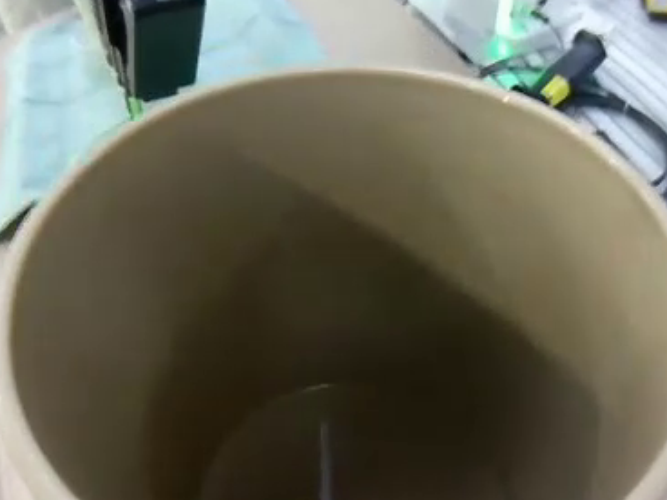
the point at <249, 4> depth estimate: 72.5 cm
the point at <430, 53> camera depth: 65.0 cm
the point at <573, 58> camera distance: 78.5 cm
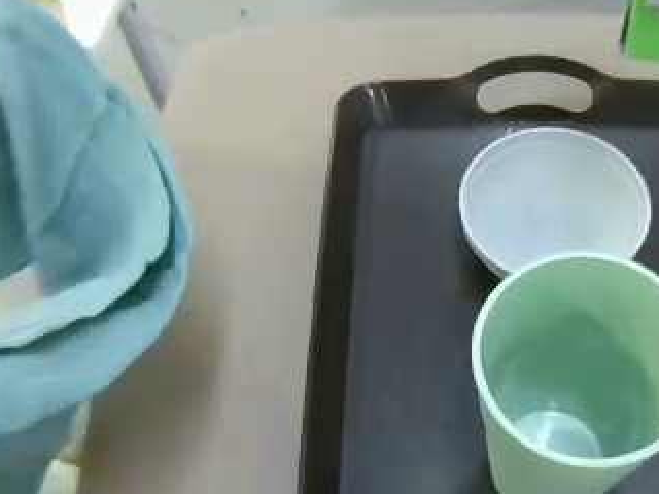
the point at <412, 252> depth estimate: 48.5 cm
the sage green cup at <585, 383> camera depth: 36.0 cm
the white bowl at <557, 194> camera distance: 47.0 cm
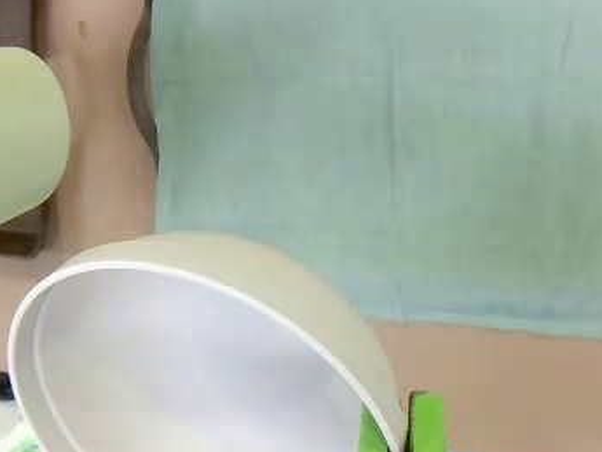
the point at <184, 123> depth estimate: 48.6 cm
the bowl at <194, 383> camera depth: 17.5 cm
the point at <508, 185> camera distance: 40.6 cm
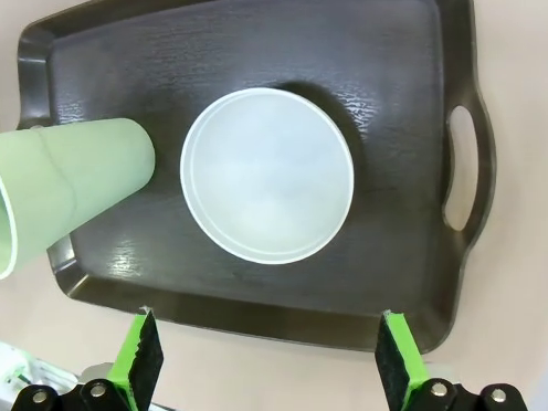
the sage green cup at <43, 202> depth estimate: 20.3 cm
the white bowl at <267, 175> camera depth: 29.8 cm
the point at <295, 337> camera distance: 31.8 cm
